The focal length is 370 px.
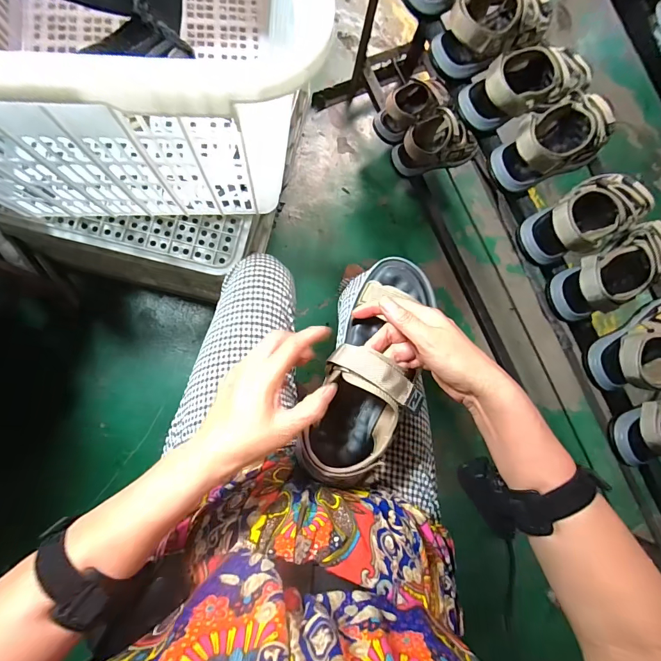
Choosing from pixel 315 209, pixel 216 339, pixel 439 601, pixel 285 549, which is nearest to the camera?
pixel 285 549

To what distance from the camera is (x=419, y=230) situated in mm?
1028

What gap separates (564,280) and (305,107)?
0.84 m

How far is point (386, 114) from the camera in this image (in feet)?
3.06

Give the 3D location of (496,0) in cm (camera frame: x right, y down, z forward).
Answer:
(30.9, -61.4, 68.3)

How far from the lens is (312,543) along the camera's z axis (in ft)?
1.08

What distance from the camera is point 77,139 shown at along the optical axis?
0.42 meters

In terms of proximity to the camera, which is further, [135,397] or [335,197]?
[335,197]

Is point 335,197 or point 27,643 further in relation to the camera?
point 335,197

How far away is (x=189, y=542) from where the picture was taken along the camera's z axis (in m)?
0.36

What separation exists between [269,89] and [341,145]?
0.80 meters

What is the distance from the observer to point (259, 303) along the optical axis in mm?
502

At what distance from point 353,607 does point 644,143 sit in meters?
1.64

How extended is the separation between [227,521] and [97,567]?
0.12 metres

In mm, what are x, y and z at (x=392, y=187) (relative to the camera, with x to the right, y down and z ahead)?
(185, -422, 1088)

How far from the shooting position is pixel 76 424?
88.9 cm

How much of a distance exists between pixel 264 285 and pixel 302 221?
1.830 feet

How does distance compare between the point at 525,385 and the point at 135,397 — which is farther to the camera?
the point at 525,385

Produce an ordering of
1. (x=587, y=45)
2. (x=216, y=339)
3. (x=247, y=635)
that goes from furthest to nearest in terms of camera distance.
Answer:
1. (x=587, y=45)
2. (x=216, y=339)
3. (x=247, y=635)

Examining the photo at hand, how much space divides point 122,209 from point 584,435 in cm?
129.9

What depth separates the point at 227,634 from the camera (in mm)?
228

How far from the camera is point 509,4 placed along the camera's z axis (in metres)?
0.67

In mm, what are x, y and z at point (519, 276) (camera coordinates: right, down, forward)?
(544, -156, 1059)
